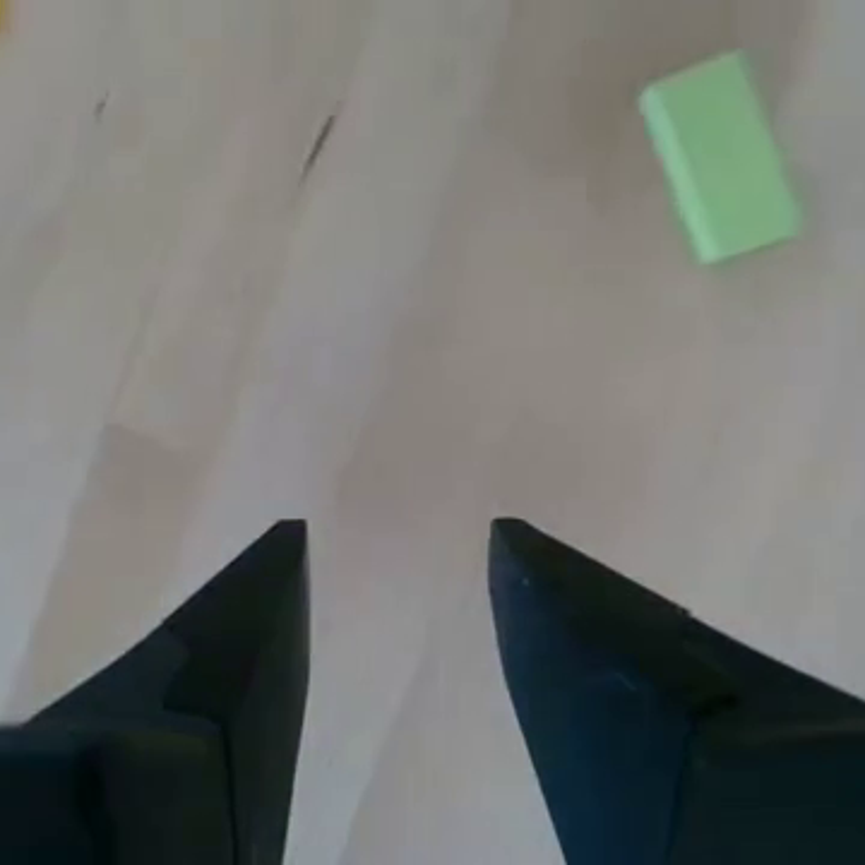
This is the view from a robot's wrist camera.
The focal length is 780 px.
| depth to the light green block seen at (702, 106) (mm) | 254 |
